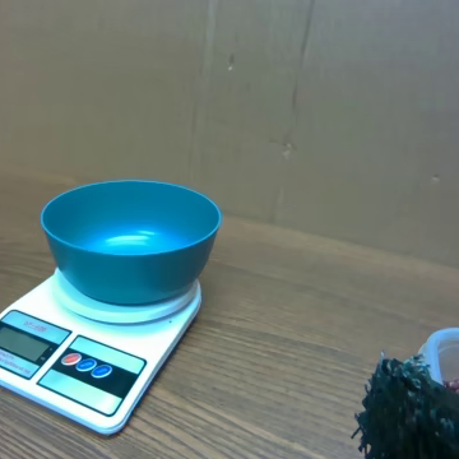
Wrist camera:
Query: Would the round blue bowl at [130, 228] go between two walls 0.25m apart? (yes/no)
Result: Yes
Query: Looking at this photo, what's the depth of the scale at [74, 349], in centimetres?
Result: About 33.8cm.
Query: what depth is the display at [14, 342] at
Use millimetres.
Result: The display at [14, 342] sits about 344mm away.
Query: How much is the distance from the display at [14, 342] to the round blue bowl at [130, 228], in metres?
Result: 0.178m
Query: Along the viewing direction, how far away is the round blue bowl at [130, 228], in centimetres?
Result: Close to 46.8cm.
